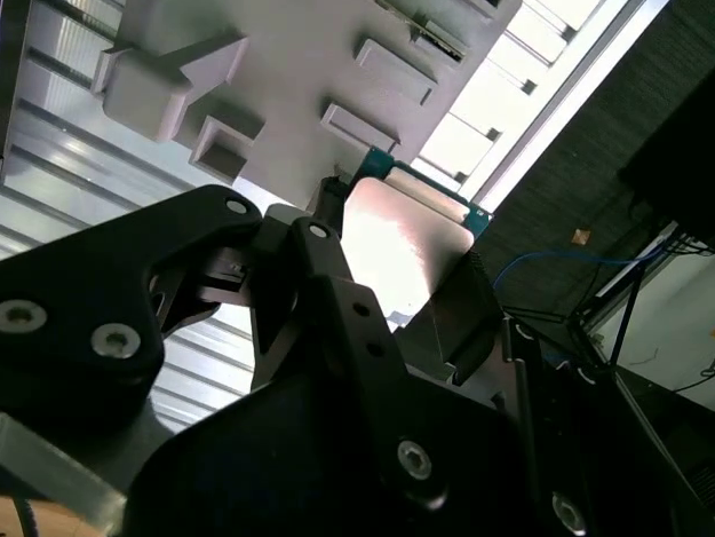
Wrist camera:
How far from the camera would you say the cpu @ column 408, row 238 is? Approximately 5.7 in
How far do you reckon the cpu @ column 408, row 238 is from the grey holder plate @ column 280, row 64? Approximately 8.5 in
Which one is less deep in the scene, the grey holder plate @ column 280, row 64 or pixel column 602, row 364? The grey holder plate @ column 280, row 64
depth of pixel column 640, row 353 Approximately 53.1 in
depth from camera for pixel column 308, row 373 Approximately 3.2 in
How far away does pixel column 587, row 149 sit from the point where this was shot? Approximately 45.2 in
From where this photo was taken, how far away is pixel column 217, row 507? Approximately 2.1 in
